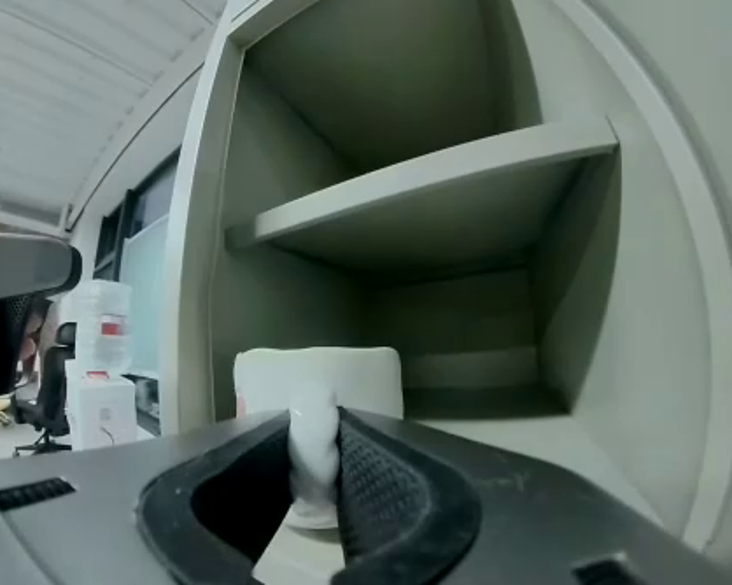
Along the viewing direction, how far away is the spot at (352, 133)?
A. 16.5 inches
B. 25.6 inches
A. 16.5 inches
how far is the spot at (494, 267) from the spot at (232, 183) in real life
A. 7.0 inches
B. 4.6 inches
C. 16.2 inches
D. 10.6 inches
C. 16.2 inches
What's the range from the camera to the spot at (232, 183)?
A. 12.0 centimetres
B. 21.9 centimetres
B. 21.9 centimetres
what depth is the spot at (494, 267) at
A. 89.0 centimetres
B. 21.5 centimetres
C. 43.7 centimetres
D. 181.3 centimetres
C. 43.7 centimetres
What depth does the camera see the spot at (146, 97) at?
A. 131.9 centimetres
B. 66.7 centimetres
A. 131.9 centimetres
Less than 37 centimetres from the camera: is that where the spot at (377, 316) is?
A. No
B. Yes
A. No
